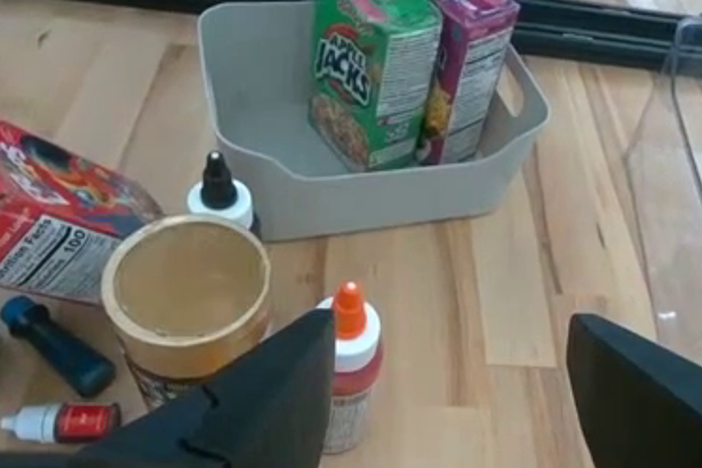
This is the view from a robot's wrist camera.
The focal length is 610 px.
### I need the grey bin @ (313, 198) at the pink box @ (477, 8). Do I move it left or right in the picture?
Options: right | left
right

### Which side of the image would the small red cereal box @ (21, 215) move toward on its way to the grey bin @ (313, 198), the left or the right?
Options: right | left
right

### In the image, to move the grey bin @ (313, 198) to the pink box @ (477, 8), is the direction down or up?
Options: down | up
up

### Express, in the camera's frame, the shift needed to bring the green box @ (377, 36) to the location of the small red cereal box @ (21, 215): left/right, up/down, forward/back.
Options: 12.5 cm left, 9.9 cm up, 10.9 cm back | 12.5 cm right, 9.9 cm down, 10.9 cm back | 12.5 cm right, 9.9 cm up, 10.9 cm back | 12.5 cm left, 9.9 cm down, 10.9 cm back
12.5 cm left, 9.9 cm down, 10.9 cm back

